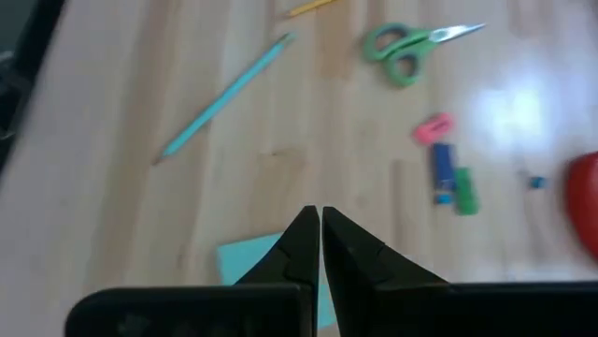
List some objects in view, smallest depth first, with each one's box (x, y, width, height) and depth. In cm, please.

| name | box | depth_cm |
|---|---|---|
| teal sticky note | [217, 233, 118, 96] | 24.3 |
| small blue cube | [435, 194, 17, 11] | 30.6 |
| green block | [455, 168, 24, 47] | 31.2 |
| dark blue block | [432, 143, 23, 47] | 31.3 |
| pink eraser | [413, 113, 41, 32] | 32.2 |
| red round object | [564, 153, 34, 106] | 34.0 |
| small blue cube | [530, 177, 17, 12] | 34.4 |
| green scissors | [363, 23, 122, 63] | 34.8 |

